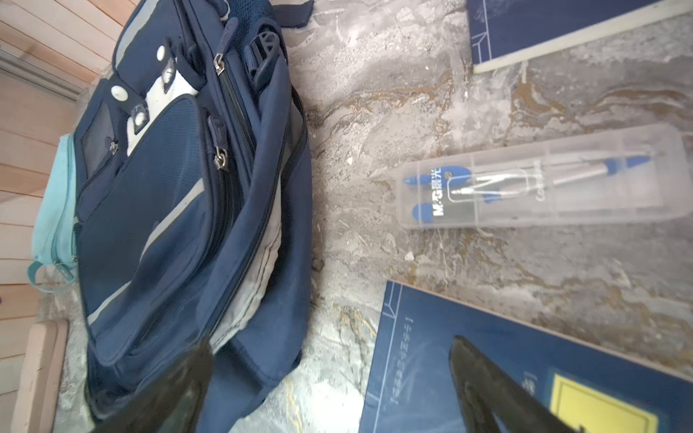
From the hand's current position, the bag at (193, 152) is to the left.
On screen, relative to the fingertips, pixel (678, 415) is lower.
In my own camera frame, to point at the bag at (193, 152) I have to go up.
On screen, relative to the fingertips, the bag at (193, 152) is higher.
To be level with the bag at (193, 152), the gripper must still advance 5 inches.
